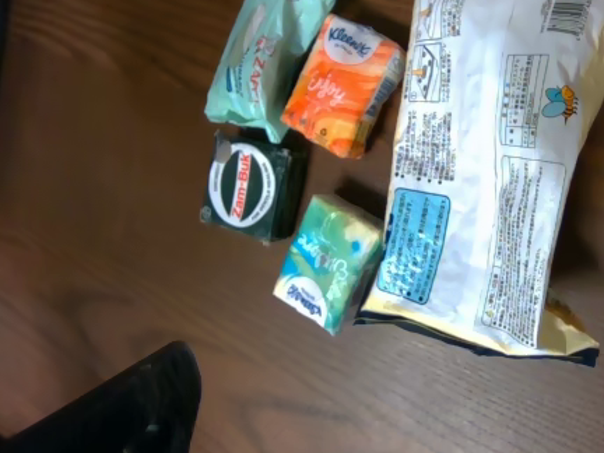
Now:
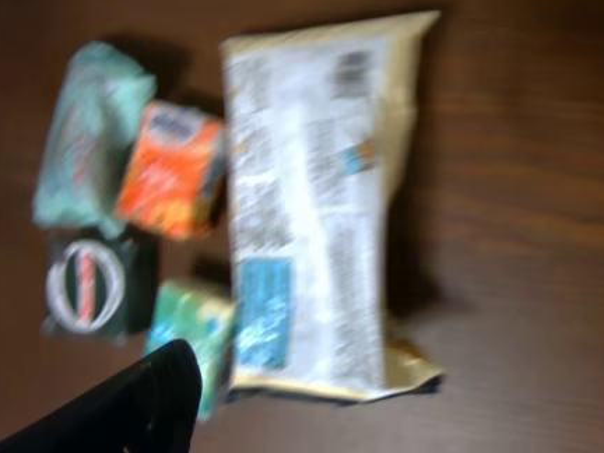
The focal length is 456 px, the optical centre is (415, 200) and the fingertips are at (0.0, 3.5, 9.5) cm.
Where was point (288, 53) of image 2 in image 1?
out of view
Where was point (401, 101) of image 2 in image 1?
out of view
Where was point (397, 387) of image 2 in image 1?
[549, 350]
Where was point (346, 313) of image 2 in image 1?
[507, 262]
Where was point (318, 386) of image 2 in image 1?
[458, 329]
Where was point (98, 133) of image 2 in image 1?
[277, 39]
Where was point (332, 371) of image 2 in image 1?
[478, 317]
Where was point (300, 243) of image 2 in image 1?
[464, 182]
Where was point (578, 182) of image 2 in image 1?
out of view
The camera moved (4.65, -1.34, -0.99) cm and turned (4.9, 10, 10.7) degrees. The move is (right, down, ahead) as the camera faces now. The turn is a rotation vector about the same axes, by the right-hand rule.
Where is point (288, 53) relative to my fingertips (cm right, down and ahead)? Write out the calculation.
In image 1: out of view, so can't triangulate
Depth ≈ 23.9 cm
Right of the camera = (x - centre x) × depth / focal length = (288 - 415) × 23.9 / 456 = -6.7 cm
Down from the camera = (y - centre y) × depth / focal length = (53 - 200) × 23.9 / 456 = -7.7 cm
Offset = (right, down, depth) - fingertips = (-6.7, -7.7, 23.9) - (0.0, 3.5, 9.5) = (-6.7, -11.2, 14.4) cm
Between the fingers? no
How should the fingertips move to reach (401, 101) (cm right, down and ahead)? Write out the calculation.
In image 1: out of view, so can't triangulate
Depth ≈ 22.8 cm
Right of the camera = (x - centre x) × depth / focal length = (401 - 415) × 22.8 / 456 = -0.7 cm
Down from the camera = (y - centre y) × depth / focal length = (101 - 200) × 22.8 / 456 = -5.0 cm
Offset = (right, down, depth) - fingertips = (-0.7, -5.0, 22.8) - (0.0, 3.5, 9.5) = (-0.7, -8.5, 13.3) cm
Between the fingers? no
